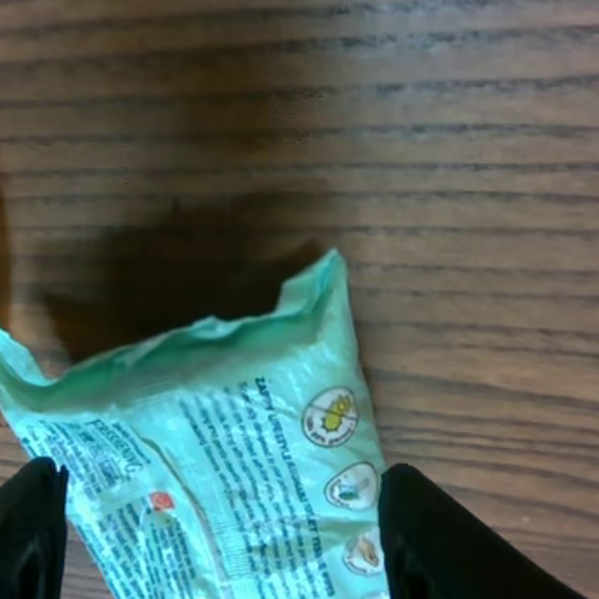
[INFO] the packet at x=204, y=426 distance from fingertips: 2 cm
